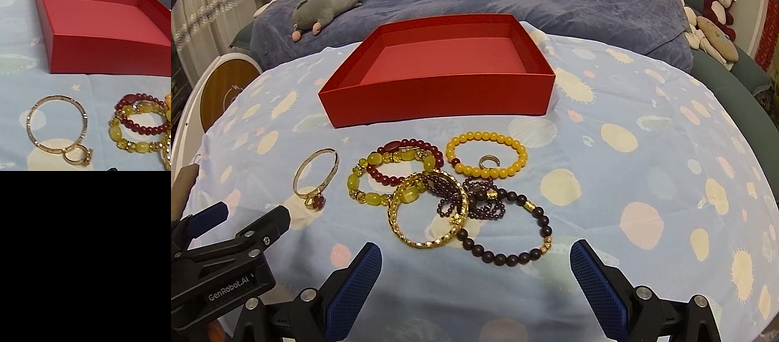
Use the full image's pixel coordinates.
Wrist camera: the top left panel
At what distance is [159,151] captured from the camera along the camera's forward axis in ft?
0.594

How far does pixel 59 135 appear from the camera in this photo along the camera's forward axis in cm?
16.8

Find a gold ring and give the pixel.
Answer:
(79, 155)

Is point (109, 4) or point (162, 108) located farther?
point (109, 4)

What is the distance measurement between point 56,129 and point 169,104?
14.2cm

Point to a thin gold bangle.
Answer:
(57,126)

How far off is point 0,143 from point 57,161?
50 millimetres

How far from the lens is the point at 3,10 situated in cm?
31.9

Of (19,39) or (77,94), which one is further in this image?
(19,39)

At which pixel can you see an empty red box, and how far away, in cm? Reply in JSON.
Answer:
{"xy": [123, 54], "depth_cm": 22.3}

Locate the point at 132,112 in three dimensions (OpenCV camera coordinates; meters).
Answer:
(0.049, 0.025, 0.200)

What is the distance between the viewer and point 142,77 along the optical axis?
0.827 ft

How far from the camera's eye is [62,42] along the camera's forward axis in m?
0.197

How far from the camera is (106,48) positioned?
21.3cm

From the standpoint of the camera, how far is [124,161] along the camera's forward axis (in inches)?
6.50

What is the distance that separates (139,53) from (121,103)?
0.063m

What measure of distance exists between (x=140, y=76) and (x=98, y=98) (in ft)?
0.254

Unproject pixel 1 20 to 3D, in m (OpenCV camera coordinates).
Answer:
(-0.127, -0.108, 0.290)

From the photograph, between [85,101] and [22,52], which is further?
[22,52]

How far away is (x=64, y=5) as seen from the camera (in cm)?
36.2
